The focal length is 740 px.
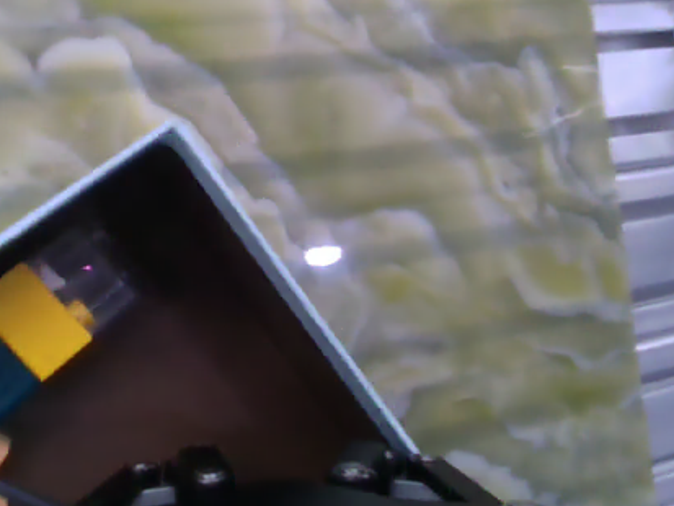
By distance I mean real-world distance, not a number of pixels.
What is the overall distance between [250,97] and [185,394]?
0.376 feet

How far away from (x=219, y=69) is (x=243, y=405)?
0.417 ft

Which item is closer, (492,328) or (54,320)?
(54,320)

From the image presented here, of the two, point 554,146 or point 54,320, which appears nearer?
point 54,320

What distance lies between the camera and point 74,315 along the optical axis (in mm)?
231

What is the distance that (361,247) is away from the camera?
297 millimetres

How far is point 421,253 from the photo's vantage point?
30.7 cm

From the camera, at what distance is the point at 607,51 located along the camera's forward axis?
34.5 centimetres

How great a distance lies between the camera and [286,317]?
0.793ft

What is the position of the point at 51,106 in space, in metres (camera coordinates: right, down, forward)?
(-0.100, -0.051, 0.255)

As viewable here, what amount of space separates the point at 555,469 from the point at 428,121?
16.0 centimetres

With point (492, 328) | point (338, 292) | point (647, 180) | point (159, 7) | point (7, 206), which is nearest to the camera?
point (7, 206)

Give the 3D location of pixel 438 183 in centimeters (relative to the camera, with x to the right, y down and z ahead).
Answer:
(4.2, -2.9, 31.0)

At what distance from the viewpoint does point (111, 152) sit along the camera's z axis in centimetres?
26.2

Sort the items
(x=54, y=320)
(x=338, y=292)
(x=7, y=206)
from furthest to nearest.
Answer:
(x=338, y=292), (x=7, y=206), (x=54, y=320)

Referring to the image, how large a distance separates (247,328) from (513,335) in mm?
118

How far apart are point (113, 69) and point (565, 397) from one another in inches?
9.15

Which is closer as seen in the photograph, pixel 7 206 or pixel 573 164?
pixel 7 206

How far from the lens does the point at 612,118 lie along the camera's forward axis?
345mm

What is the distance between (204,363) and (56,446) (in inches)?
2.29

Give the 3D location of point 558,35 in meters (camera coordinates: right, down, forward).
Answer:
(0.098, -0.097, 0.334)

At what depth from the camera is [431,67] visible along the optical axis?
31.0 centimetres

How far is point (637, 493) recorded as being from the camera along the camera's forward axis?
0.34m
